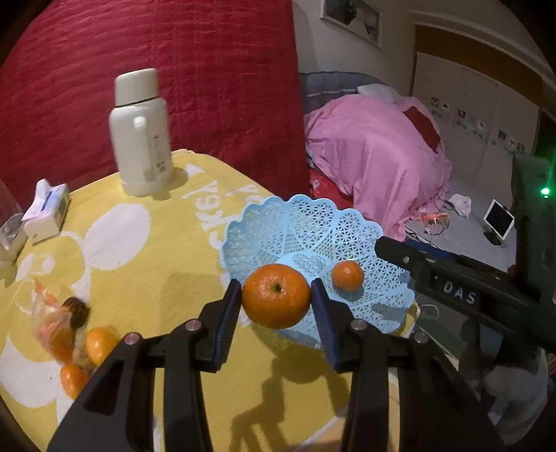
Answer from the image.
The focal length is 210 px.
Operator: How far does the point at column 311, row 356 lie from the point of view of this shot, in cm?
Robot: The camera is 18.1 centimeters from the point at column 311, row 356.
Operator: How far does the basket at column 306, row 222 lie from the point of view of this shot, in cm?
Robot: The camera is 30.2 centimeters from the basket at column 306, row 222.
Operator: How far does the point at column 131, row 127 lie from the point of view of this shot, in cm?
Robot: The camera is 27.2 centimeters from the point at column 131, row 127.
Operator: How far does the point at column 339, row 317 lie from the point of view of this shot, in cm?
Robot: The camera is 8.4 centimeters from the point at column 339, row 317.
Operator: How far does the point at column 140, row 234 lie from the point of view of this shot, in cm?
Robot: The camera is 27.9 centimeters from the point at column 140, row 234.
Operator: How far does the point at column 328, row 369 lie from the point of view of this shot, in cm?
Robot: The camera is 17.0 centimeters from the point at column 328, row 369.
